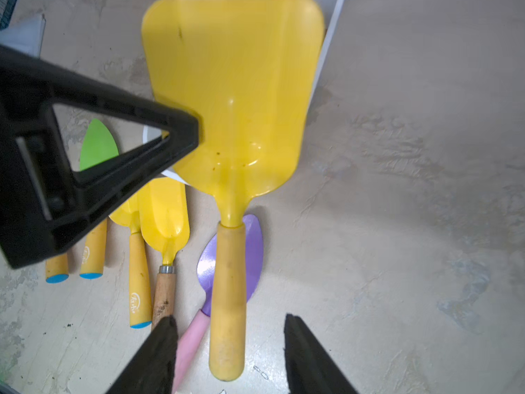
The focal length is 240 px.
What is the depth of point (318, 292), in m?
0.247
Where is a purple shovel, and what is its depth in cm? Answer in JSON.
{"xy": [189, 342], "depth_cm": 25.6}
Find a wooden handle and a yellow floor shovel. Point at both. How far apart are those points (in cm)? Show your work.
Wooden handle: pixel (229, 292), depth ≈ 13.3 cm
Yellow floor shovel: pixel (231, 51), depth ≈ 11.0 cm
Gap across the image ≈ 11.3 cm
Depth gap = 13.3 - 11.0 = 2.3 cm
Total distance = sqrt(gap across the image^2 + depth gap^2) = sqrt(11.3^2 + 2.3^2) = 11.5 cm
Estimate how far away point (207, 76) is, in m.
0.116
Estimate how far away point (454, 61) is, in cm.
24.8
